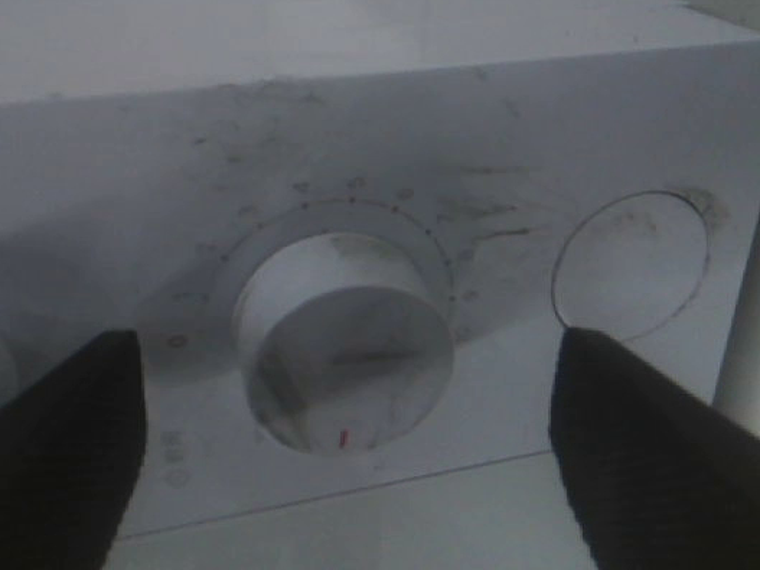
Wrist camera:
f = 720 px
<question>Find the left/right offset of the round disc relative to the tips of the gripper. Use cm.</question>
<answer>right: 5.8</answer>
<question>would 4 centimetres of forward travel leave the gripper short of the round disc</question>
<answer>no</answer>
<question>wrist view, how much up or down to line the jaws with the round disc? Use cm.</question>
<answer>up: 0.9</answer>
